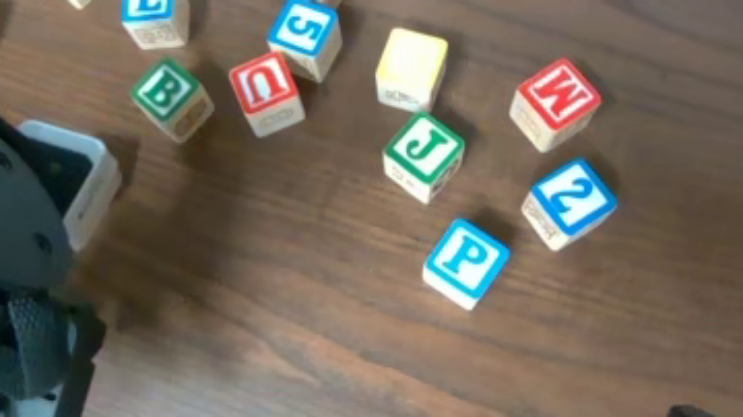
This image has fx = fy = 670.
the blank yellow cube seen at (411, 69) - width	33 millimeters.
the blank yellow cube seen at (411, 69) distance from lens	345 millimeters.
